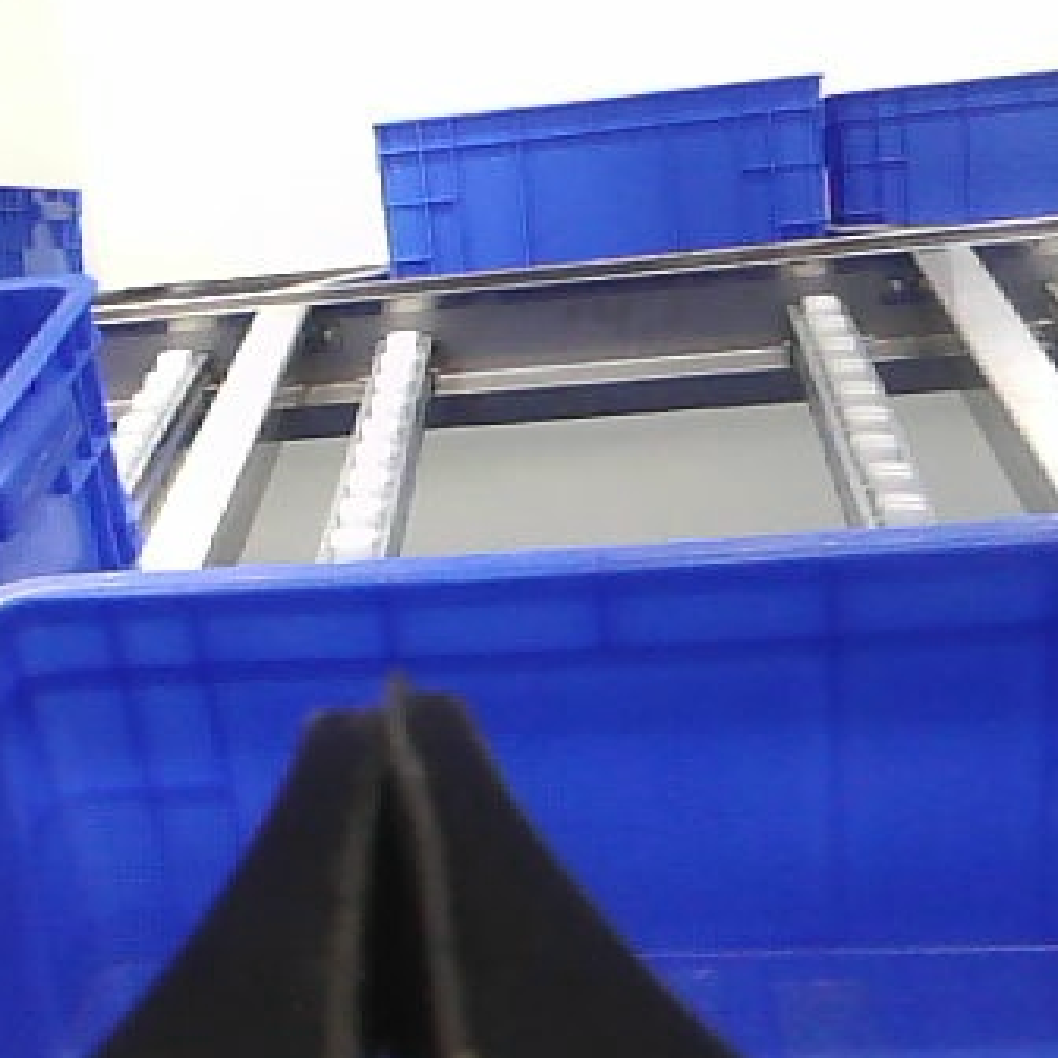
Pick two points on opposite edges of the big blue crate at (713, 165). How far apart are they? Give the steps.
Real size ≈ 42.3 cm
Opposite edges: (384, 204), (819, 155)
Size in pixels = √((819 − 384)² + (204 − 155)²) = 438 px
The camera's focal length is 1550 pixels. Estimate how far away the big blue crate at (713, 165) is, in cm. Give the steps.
Depth = focal length × real size ÷ size in pixels = 1550 × 42.3 ÷ 438 = 149.7 cm
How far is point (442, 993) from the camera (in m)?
0.08
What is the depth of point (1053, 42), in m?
2.12
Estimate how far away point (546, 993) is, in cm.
7.5
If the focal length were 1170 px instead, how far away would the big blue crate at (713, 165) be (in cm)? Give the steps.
Depth = focal length × real size ÷ size in pixels = 1170 × 42.3 ÷ 438 = 113.0 cm
